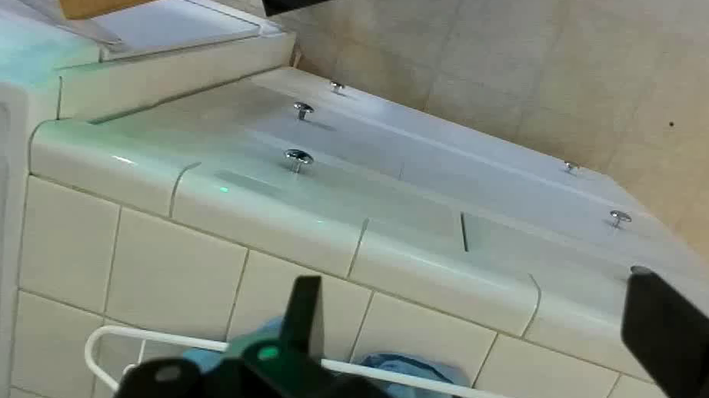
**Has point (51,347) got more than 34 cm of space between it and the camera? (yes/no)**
Yes.

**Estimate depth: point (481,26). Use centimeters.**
103.6 cm.

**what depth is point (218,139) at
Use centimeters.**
58.2 cm.

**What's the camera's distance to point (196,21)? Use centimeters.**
79.7 cm.

